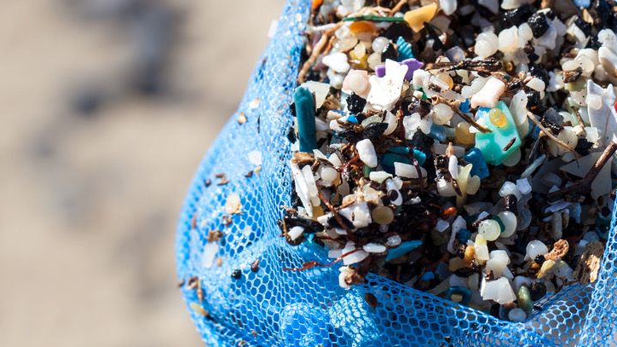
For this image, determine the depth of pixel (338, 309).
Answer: 0.303 metres
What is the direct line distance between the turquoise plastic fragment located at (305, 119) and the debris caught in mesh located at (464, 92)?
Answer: 0.033 metres
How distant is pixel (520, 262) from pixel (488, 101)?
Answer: 0.034 metres
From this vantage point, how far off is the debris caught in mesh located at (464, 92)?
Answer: 0.297 metres
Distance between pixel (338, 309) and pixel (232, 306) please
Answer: 0.028 metres
